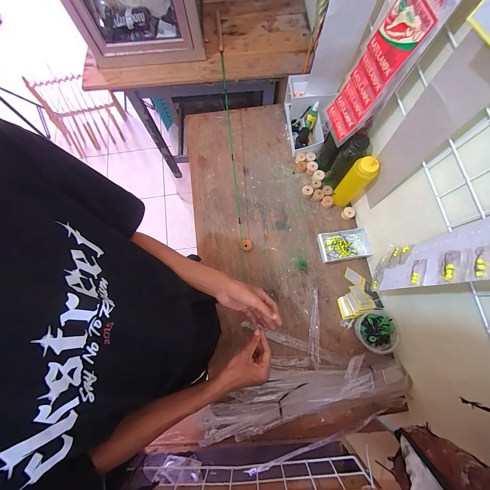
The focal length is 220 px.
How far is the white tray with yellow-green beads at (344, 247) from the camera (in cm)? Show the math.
Edge pixels: (319, 248), (368, 241)
Actual span ≈ 14.8 cm
Apparent span = √((368 - 319)² + (248 - 241)²) = 49 px
Depth = focal length × actual span / apparent span = 220 × 14.8 / 49 = 66.4 cm
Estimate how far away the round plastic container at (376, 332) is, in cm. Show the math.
Edge pixels: (354, 331), (398, 331)
Actual span ≈ 11.5 cm
Apparent span = 398 - 354 = 44 px
Depth = focal length × actual span / apparent span = 220 × 11.5 / 44 = 57.5 cm
